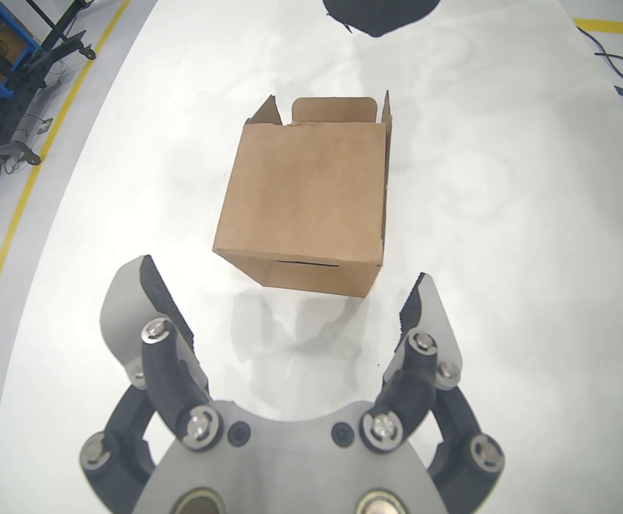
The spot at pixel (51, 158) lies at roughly 129 cm from the camera.
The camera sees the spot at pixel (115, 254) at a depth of 22 cm.
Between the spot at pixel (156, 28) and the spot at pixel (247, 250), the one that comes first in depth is the spot at pixel (247, 250).
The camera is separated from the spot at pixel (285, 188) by 12 cm.
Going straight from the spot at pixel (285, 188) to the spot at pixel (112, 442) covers 11 cm.
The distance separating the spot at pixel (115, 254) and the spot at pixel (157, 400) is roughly 22 cm.
